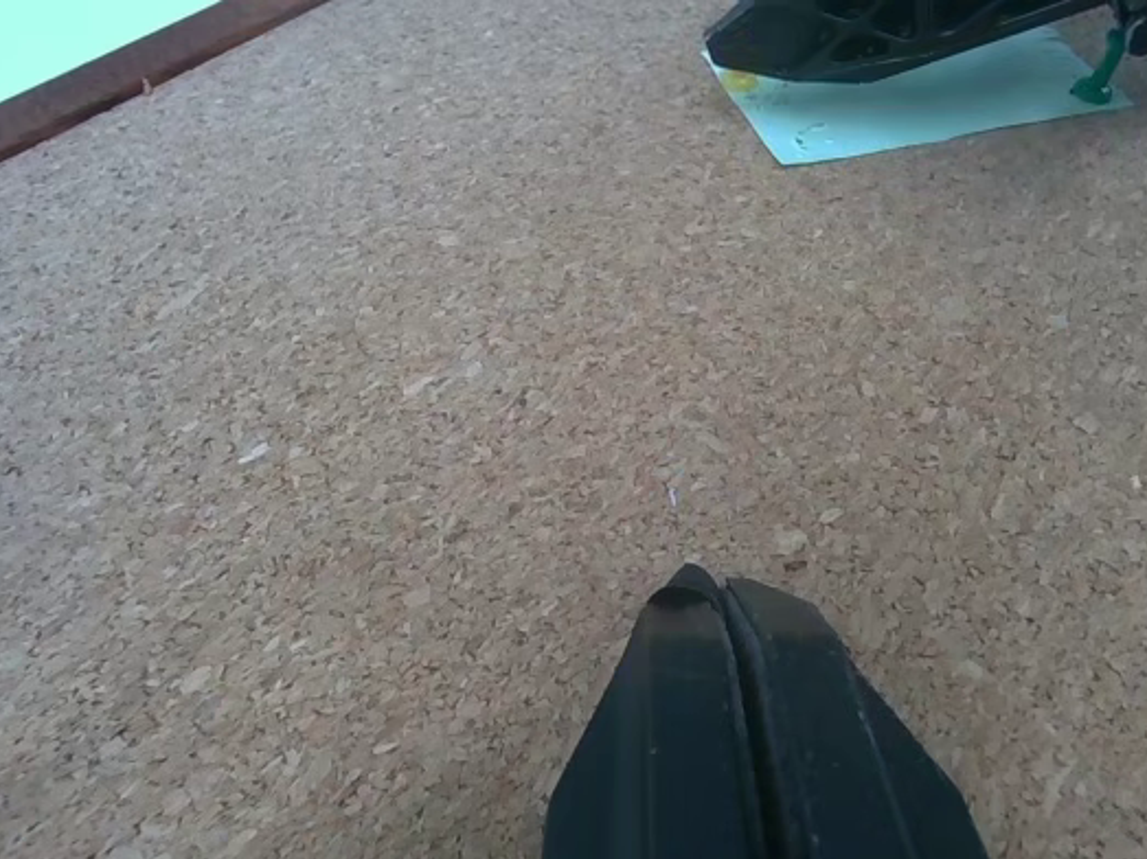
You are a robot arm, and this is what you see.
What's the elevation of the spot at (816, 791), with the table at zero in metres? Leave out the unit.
0.032
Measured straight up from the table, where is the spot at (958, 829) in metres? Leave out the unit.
0.028
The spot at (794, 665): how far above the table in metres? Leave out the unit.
0.023
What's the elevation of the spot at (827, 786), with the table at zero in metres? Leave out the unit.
0.031
